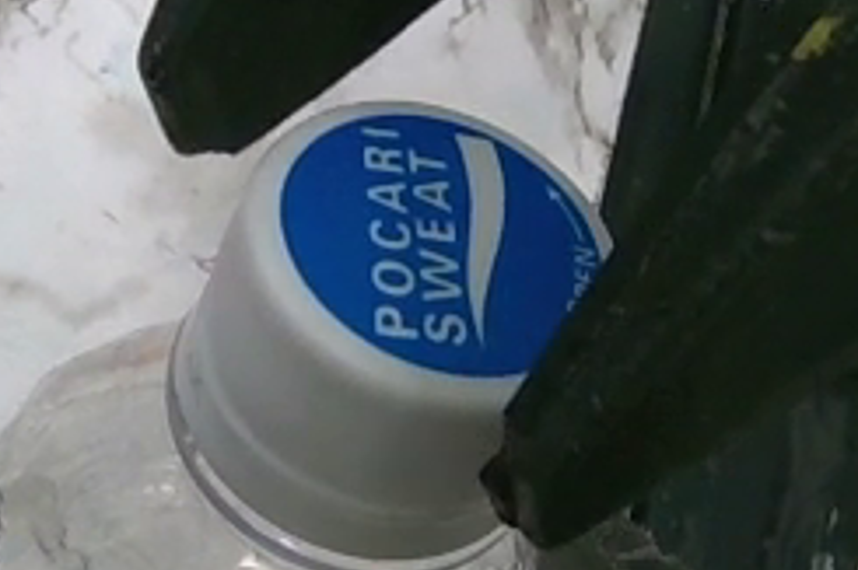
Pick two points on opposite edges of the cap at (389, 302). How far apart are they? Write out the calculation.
Physical size ≈ 3.5 cm
Opposite edges: (295, 536), (464, 118)
Size in pixels = √((464 − 295)² + (536 − 118)²) = 451 px
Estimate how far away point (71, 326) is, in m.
0.36
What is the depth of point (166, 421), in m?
0.12
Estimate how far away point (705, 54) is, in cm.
47.1
